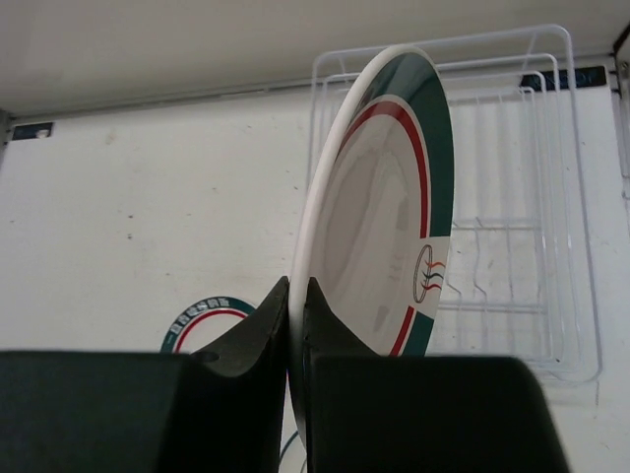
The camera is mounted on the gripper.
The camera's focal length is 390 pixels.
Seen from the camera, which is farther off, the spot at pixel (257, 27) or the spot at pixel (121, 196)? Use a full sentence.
As for the spot at pixel (257, 27) and the spot at pixel (121, 196), the farther away is the spot at pixel (121, 196).

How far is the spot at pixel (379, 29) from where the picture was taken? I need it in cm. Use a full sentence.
The depth at the spot at pixel (379, 29) is 53.6 cm.

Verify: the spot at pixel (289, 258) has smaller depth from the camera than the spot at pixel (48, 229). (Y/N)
Y

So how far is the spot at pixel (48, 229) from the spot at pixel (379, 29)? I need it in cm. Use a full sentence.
Measured point to point, the spot at pixel (48, 229) and the spot at pixel (379, 29) are 68.1 cm apart.

